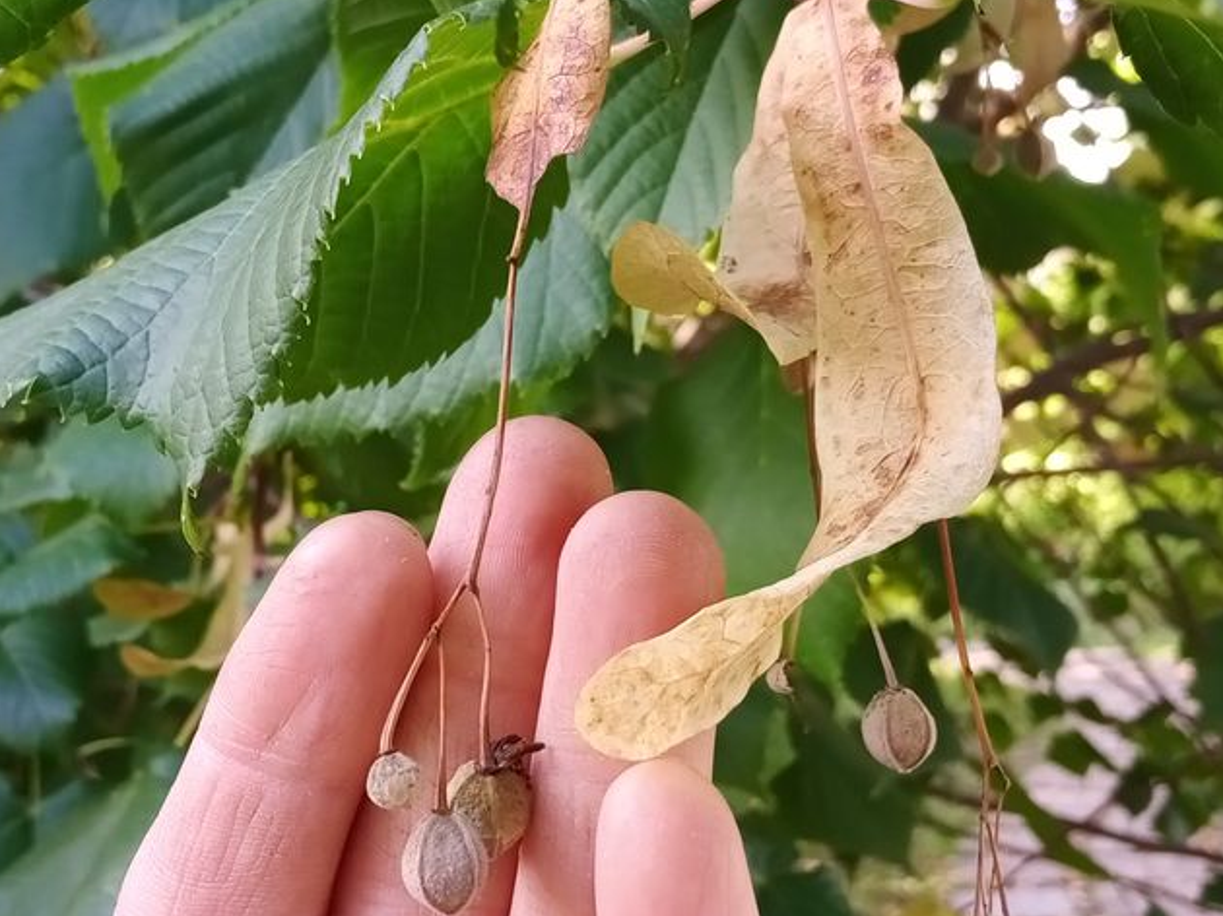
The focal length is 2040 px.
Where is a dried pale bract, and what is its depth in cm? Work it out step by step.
Location: (860, 371)
Endpoints: (680, 742), (866, 2)
Apparent size = sqrt((866 - 680)**2 + (742 - 2)**2) = 763 px
Real size ~ 8.2 cm
Depth = focal length * real size / apparent size = 2040 * 8.2 / 763 = 21.9 cm
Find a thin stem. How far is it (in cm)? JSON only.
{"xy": [989, 779], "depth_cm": 24.5}
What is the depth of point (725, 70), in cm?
33.5
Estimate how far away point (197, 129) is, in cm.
39.8
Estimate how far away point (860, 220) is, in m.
0.222
